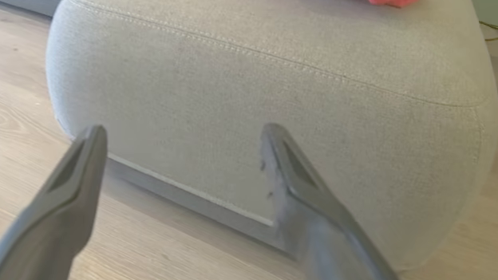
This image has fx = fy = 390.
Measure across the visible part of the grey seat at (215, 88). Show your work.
True size ≈ 56.6 cm
Edges: (48, 86), (497, 92)
Size in pixels = √((497 − 48)² + (92 − 86)²) = 449 px
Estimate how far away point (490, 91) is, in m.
0.410
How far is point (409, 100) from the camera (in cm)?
39.1
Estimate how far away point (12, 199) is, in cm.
66.1
